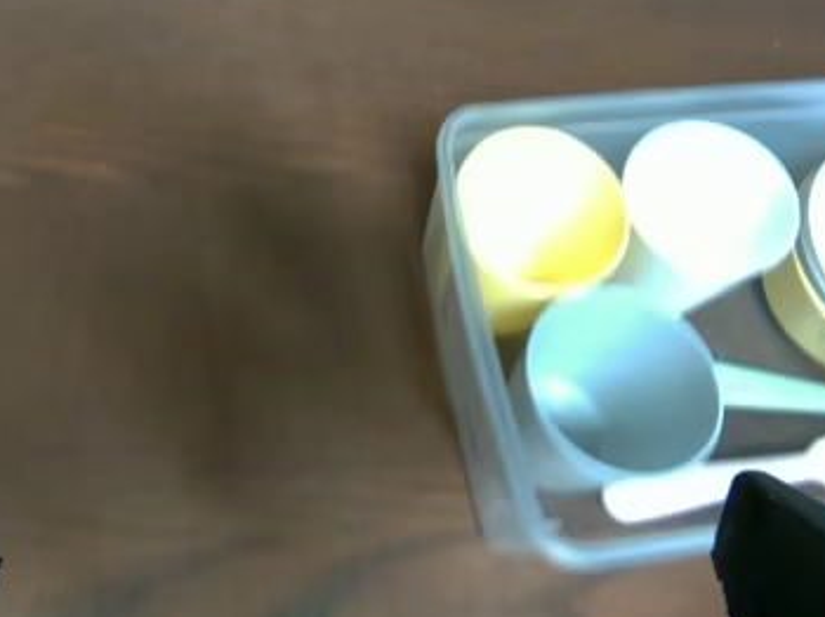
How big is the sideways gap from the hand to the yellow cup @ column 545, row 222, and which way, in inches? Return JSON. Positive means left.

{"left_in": -3.9}

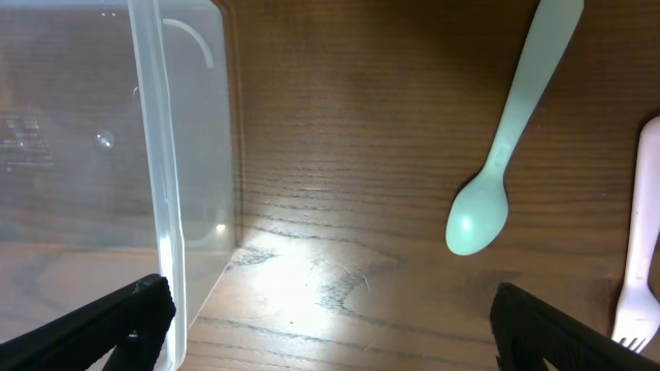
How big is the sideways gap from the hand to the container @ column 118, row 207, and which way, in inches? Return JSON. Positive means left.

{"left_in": 5.7}

